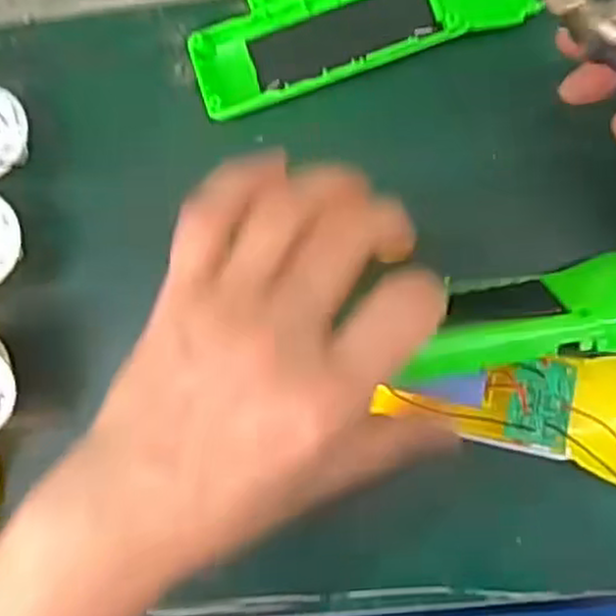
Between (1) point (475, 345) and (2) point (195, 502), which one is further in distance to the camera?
(1) point (475, 345)

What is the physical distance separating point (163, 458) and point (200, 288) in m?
0.054

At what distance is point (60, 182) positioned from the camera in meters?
0.371

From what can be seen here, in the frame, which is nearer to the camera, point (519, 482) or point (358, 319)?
point (358, 319)

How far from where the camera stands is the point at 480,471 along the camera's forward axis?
1.105ft

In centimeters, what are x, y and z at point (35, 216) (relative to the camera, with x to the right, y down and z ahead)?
(-13.1, -4.6, 36.8)

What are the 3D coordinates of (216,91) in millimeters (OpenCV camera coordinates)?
(-43, -102, 342)

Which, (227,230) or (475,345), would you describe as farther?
(475,345)

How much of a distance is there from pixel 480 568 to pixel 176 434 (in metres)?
0.169

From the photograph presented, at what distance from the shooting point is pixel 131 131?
1.210 ft

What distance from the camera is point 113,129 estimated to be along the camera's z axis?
14.59 inches

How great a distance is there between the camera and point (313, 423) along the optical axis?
8.90 inches

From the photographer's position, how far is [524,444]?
0.302m

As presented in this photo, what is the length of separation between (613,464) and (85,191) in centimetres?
27.7

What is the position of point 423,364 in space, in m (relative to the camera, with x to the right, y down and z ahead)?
(0.043, 0.021, 0.271)

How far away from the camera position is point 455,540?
0.334 metres

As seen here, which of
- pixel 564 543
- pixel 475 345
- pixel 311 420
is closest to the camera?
pixel 311 420

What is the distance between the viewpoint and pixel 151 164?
37.0 cm

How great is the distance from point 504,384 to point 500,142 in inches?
4.52

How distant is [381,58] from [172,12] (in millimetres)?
114

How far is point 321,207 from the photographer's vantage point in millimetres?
239

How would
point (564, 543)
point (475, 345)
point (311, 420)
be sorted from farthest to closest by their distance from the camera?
point (564, 543), point (475, 345), point (311, 420)

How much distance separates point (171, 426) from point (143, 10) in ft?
0.755
